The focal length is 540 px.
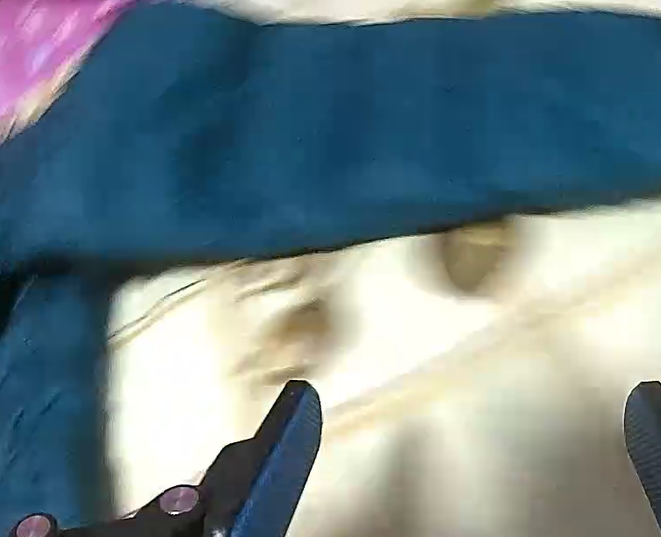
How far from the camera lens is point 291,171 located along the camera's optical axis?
0.862ft

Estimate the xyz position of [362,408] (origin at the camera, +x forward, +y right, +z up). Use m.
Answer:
(0.195, 0.010, -0.051)

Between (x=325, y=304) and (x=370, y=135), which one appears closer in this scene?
(x=325, y=304)

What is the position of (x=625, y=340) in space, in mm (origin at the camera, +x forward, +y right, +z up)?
(169, 102, -26)

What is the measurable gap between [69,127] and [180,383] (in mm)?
163

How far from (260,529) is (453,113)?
215mm

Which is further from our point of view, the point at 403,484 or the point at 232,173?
the point at 232,173

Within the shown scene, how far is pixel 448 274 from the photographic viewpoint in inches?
8.49

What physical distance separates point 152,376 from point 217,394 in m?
0.042

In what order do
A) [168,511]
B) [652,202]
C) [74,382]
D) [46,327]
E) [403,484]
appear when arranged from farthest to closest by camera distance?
1. [46,327]
2. [74,382]
3. [652,202]
4. [403,484]
5. [168,511]

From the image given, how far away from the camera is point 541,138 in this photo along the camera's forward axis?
0.219 m

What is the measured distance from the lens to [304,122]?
28.0 cm

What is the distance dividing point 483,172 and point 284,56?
16.2cm

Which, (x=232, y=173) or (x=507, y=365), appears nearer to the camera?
(x=507, y=365)

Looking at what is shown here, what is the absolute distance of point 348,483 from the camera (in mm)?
179

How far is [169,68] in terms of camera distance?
29.5cm

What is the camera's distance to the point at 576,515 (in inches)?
5.61

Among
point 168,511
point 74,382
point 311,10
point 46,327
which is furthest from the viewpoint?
point 311,10

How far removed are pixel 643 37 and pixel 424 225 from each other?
0.158m

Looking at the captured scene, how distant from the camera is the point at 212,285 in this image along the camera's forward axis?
0.264m

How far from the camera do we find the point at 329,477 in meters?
0.183

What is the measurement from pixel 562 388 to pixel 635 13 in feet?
0.734

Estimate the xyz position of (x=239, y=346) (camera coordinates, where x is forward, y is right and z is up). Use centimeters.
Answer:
(23.5, -4.1, -3.4)
